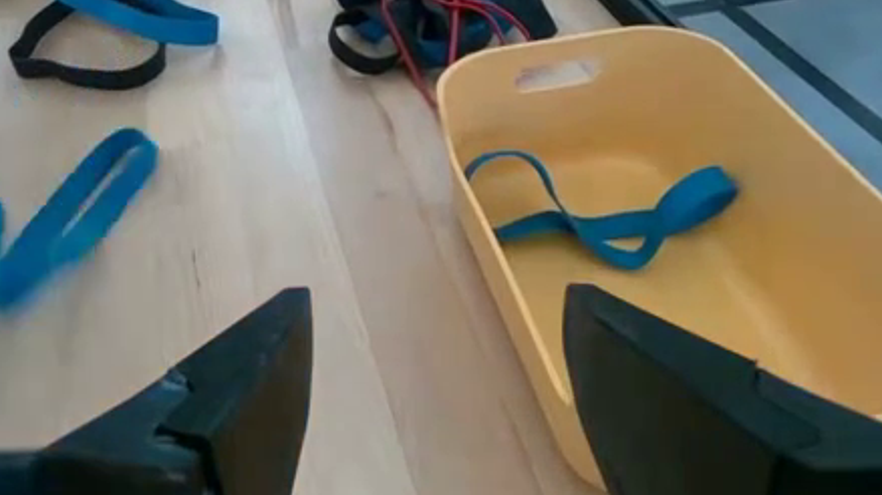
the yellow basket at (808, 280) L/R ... right
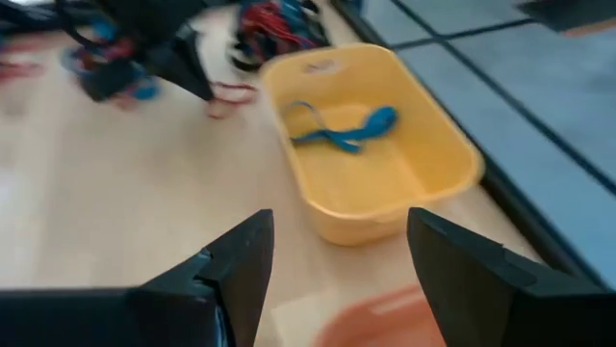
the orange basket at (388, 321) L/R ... right
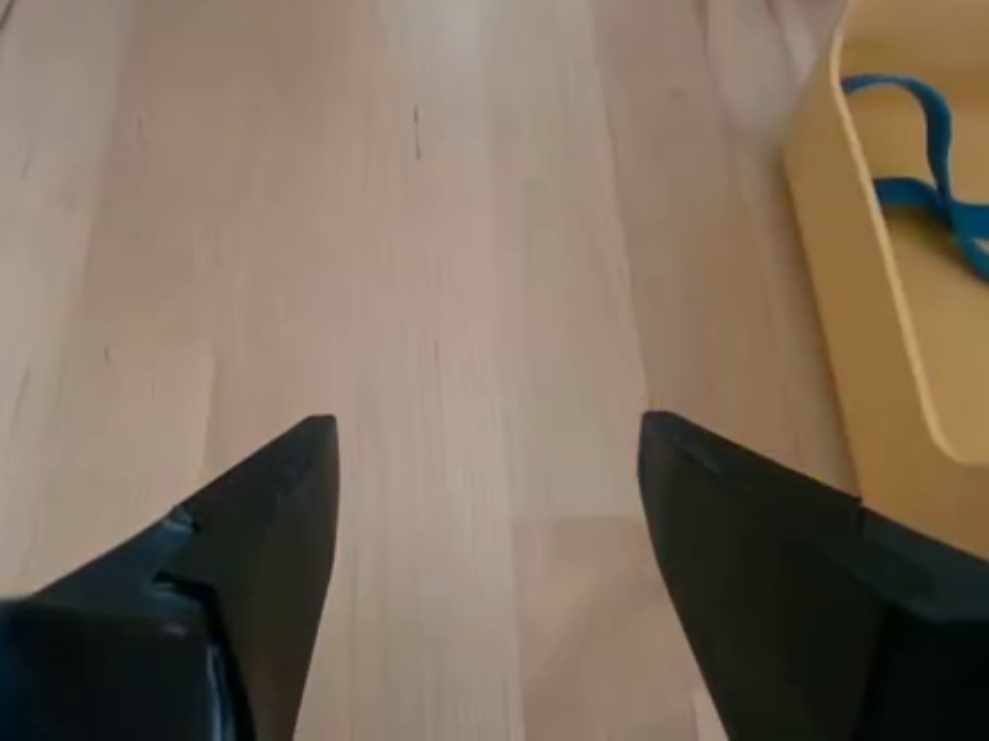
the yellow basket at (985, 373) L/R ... right
